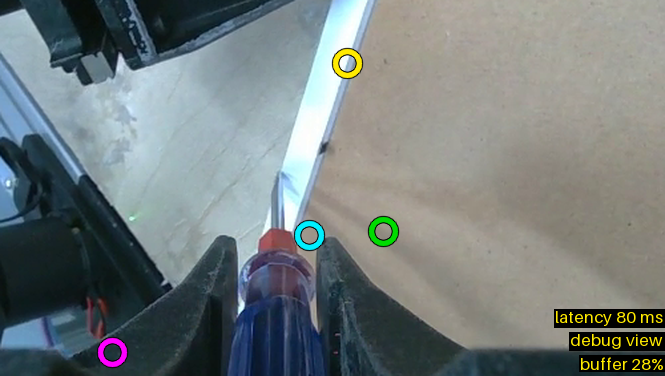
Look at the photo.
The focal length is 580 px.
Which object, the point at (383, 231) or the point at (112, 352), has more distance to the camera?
point at (383, 231)
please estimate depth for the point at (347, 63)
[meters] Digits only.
0.214
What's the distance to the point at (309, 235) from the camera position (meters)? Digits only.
0.246
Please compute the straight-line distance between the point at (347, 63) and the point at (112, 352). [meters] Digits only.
0.160
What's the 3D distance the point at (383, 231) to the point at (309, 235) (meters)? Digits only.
0.040
